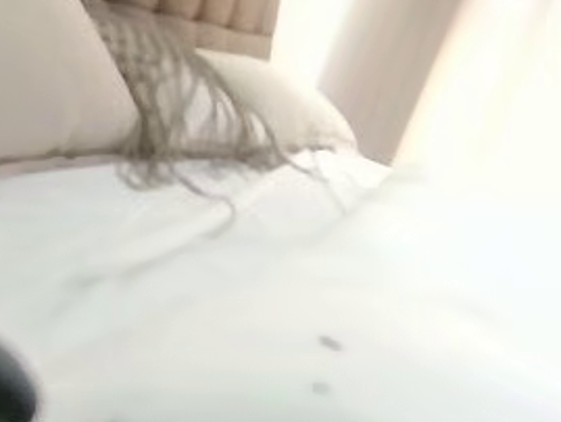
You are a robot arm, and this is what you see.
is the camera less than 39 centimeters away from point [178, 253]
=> No.
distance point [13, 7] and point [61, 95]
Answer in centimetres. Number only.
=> 15.1
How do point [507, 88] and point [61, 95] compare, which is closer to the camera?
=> point [61, 95]
